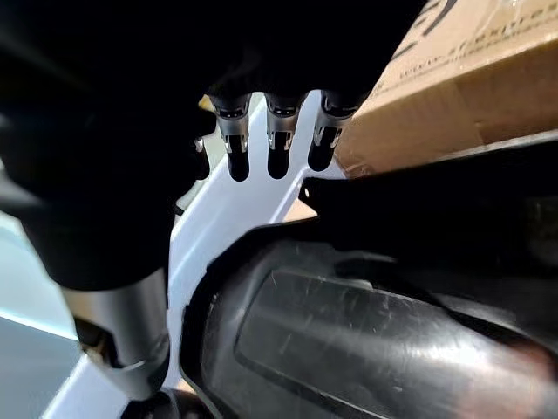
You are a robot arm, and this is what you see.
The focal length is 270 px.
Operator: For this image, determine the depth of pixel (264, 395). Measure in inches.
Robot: Looks like 6in.
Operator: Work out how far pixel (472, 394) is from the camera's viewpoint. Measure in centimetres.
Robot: It's 12cm away.
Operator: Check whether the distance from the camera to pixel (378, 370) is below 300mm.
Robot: yes
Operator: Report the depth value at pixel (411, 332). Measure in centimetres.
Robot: Around 14cm.
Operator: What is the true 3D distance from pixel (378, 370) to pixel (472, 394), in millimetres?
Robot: 39mm
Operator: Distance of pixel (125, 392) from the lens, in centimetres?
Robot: Maybe 8cm.
